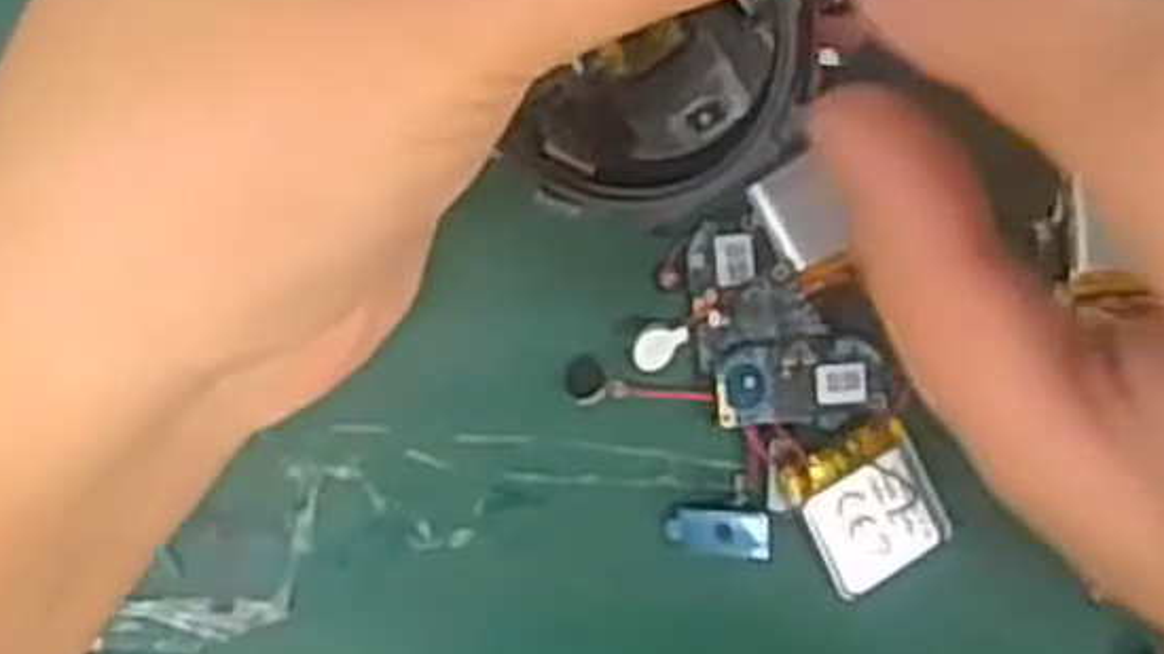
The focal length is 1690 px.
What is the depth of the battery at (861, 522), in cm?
27.1
